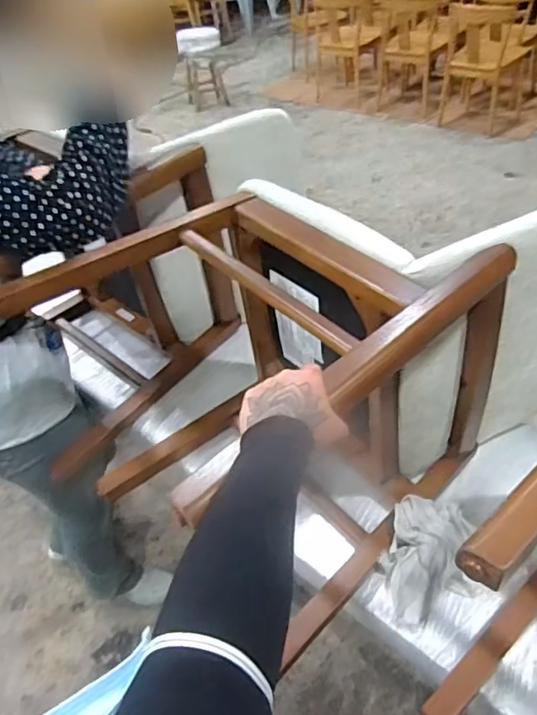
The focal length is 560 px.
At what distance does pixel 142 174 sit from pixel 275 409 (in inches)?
29.40

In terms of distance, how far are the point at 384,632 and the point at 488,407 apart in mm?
413

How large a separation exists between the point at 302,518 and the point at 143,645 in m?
0.696

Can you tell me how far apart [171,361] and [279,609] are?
102.6 centimetres

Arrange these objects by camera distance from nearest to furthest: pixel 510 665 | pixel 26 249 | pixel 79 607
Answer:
pixel 510 665 → pixel 26 249 → pixel 79 607

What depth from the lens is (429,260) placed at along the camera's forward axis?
2.416 feet

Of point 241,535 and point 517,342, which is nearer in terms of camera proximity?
point 241,535

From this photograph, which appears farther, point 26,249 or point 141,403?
point 141,403

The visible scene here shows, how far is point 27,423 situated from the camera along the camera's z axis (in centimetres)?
107.2

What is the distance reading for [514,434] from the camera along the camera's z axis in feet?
3.478

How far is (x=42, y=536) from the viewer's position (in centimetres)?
180.8

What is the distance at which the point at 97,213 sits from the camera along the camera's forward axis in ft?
3.065

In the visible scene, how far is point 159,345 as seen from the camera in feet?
4.476

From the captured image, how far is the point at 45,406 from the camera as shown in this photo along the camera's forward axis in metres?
1.094

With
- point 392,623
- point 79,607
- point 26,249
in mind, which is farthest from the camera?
point 79,607

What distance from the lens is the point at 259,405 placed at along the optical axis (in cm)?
53.0

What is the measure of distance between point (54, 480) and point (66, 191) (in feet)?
1.976

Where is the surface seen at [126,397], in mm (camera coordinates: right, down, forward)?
(-314, 98, 1295)

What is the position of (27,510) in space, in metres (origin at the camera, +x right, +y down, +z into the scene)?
(-0.773, 0.504, 1.844)

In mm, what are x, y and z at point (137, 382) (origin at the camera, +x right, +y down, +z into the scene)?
(-293, 64, 1318)

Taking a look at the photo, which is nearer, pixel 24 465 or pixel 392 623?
pixel 392 623

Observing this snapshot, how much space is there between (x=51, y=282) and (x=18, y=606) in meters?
1.260

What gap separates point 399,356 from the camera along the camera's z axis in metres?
0.652
